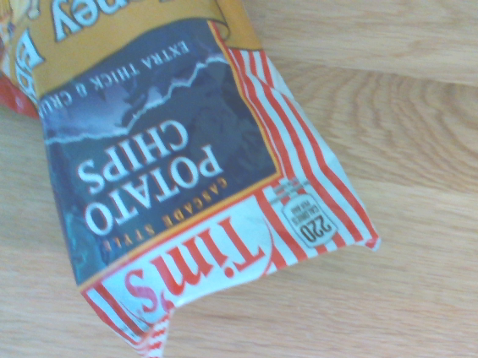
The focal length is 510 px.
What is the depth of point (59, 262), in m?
0.228
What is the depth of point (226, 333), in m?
0.228
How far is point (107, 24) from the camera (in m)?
0.187
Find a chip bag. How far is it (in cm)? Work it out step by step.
Location: (196, 181)
Edges: (54, 192), (281, 77)
Span in pixels = √((281 - 54)² + (192 - 77)²) = 254 px
Actual span ≈ 9.6 cm
Depth = focal length · actual span / span in pixels = 510 · 9.6 / 254 = 19.3 cm
